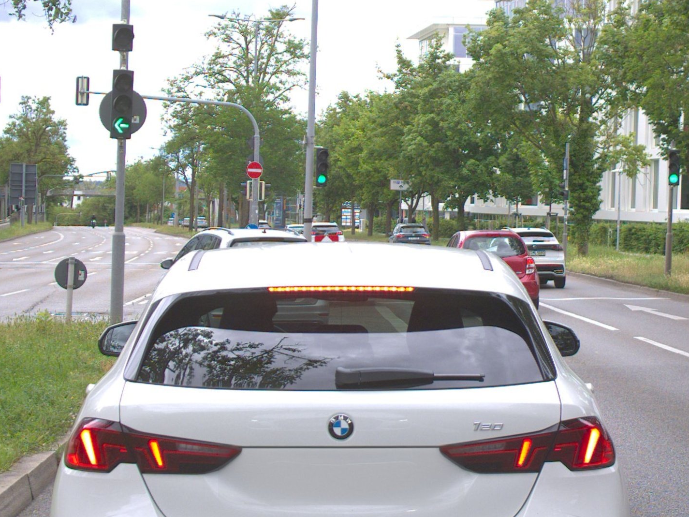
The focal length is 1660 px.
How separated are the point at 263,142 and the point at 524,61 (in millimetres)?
10670

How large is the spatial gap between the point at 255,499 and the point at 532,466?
0.79m

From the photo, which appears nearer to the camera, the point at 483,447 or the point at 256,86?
the point at 483,447

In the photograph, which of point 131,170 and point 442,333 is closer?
point 442,333

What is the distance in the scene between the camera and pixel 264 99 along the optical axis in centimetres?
6429

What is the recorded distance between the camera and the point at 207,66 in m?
76.7

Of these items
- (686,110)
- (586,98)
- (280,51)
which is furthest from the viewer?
(280,51)

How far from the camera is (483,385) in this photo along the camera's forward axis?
476 centimetres

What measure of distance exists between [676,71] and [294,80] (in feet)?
138

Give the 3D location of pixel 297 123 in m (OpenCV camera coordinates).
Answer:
(-1.81, -5.14, 63.42)

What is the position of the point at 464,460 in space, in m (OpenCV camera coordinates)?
(0.33, 0.56, 4.58)

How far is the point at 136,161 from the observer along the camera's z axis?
68.5 feet

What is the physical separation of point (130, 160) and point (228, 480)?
16.4 m

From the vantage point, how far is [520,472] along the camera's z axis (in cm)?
464

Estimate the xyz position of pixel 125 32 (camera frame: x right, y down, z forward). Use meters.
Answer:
(-2.69, -2.76, 20.37)

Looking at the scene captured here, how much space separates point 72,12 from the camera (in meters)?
13.4

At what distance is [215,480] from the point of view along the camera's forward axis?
186 inches

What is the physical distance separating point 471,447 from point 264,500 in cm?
61

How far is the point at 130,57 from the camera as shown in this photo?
20820 millimetres

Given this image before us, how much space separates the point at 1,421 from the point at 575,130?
54.1 m

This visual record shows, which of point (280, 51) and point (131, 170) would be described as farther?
point (280, 51)

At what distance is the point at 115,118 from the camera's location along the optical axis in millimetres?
20917

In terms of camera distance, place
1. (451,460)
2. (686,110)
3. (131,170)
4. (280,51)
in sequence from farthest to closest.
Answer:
(280,51), (686,110), (131,170), (451,460)
